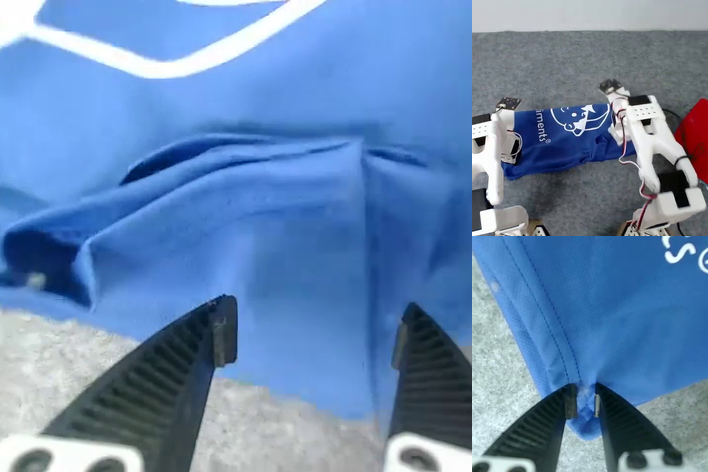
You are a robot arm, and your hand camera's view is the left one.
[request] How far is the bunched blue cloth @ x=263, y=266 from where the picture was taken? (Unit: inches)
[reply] 5.8in.
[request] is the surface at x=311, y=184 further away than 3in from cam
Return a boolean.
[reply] True
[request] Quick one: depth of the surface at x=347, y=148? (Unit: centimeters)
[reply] 13.5cm.
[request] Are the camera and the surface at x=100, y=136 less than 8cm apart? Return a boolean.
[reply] False
